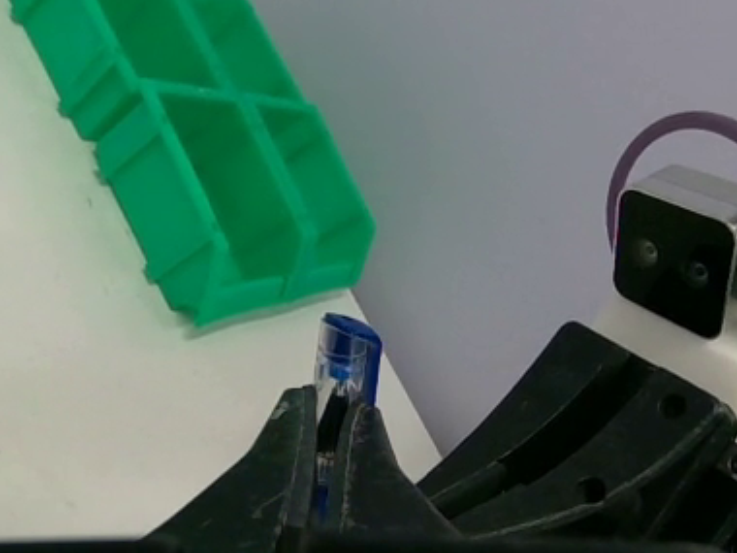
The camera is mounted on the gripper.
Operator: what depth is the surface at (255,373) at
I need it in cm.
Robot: 63 centimeters
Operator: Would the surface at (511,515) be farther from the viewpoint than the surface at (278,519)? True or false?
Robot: true
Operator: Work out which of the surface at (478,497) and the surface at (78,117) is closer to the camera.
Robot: the surface at (478,497)
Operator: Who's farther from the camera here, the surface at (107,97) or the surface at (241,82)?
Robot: the surface at (241,82)
